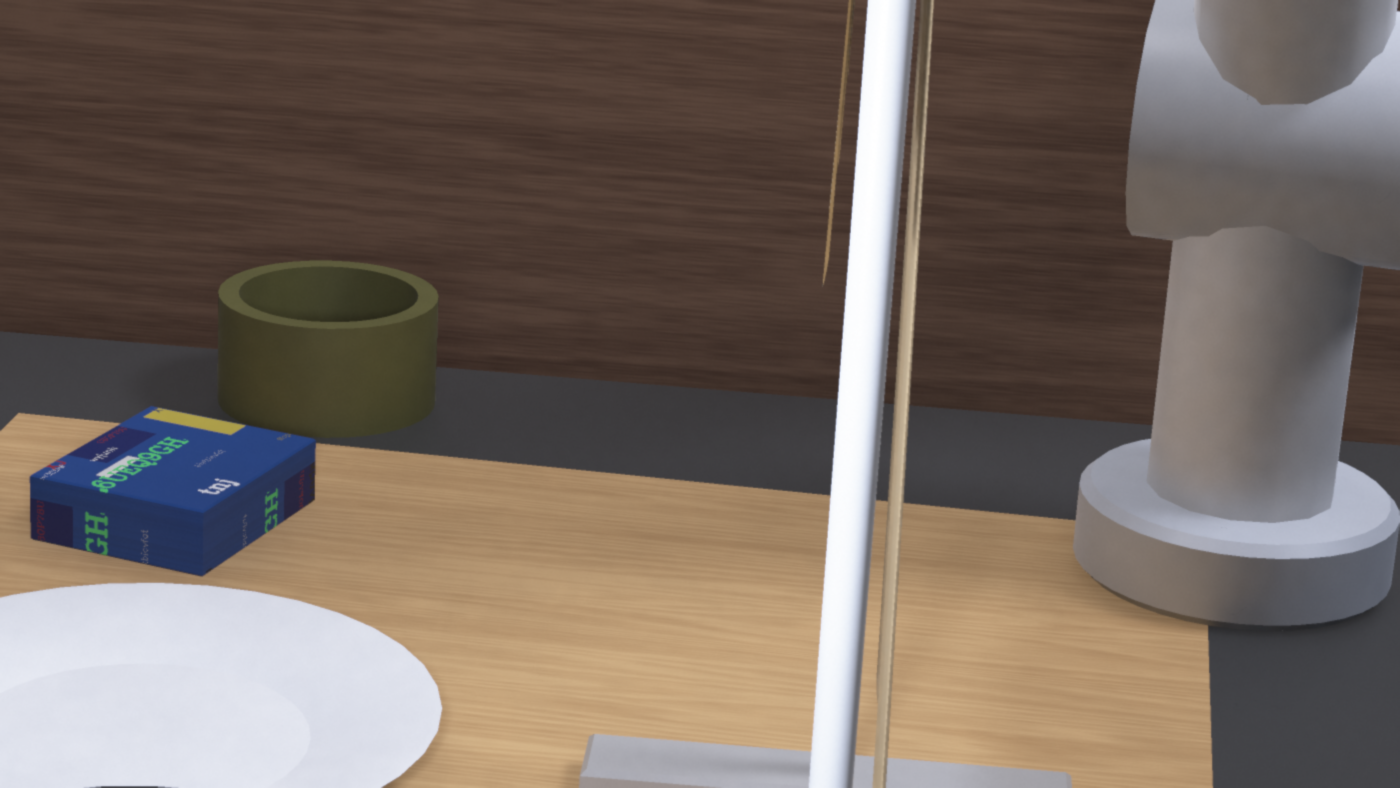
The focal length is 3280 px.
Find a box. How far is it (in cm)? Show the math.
Location: (173, 490)
Edges: (48, 465), (293, 514)
Apparent size = √((293 − 48)² + (514 − 465)²) = 250 px
True size ≈ 9.6 cm
Distance from the camera = focal length × true size / apparent size = 3280 × 9.6 / 250 = 126.0 cm
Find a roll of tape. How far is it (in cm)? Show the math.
Location: (327, 357)
Edges: (218, 348), (436, 350)
Apparent size = √((436 − 218)² + (350 − 348)²) = 218 px
True size ≈ 9.1 cm
Distance from the camera = focal length × true size / apparent size = 3280 × 9.1 / 218 = 136.9 cm
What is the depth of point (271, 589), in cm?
121.4
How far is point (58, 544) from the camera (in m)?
1.24
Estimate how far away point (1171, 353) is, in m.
1.24
